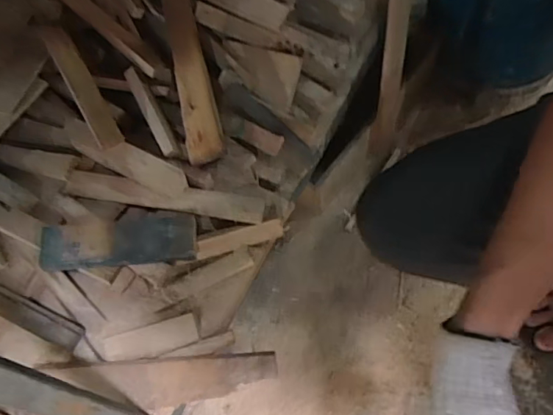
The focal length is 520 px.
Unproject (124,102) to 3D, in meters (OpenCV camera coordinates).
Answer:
(-0.201, -0.139, 0.685)

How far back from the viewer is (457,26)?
0.777m

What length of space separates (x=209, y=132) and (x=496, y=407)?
1.397ft

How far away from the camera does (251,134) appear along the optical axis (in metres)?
0.642

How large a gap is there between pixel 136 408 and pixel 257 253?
8.46 inches

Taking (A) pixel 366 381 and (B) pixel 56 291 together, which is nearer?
(B) pixel 56 291

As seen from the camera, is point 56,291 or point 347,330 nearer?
point 56,291

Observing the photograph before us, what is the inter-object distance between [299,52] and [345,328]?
39.4 centimetres

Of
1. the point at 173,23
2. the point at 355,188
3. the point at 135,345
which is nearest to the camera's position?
the point at 135,345

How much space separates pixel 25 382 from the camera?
0.346 m

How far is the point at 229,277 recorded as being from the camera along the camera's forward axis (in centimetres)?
61.3

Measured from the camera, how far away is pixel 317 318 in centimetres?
76.1

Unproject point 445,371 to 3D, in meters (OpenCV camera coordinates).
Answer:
(0.116, 0.112, 0.355)

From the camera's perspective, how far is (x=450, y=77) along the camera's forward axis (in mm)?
837

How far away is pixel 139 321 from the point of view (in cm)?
59.4

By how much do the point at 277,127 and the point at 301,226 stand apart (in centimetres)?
22.2

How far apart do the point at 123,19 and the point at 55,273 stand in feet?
1.140

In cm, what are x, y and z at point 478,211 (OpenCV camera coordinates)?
(15.9, 0.3, 40.8)

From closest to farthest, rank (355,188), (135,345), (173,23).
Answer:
1. (135,345)
2. (173,23)
3. (355,188)

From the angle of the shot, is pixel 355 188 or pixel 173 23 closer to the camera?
pixel 173 23

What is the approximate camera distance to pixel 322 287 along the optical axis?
2.577 ft

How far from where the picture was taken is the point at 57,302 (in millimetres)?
598

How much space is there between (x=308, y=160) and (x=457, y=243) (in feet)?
0.969
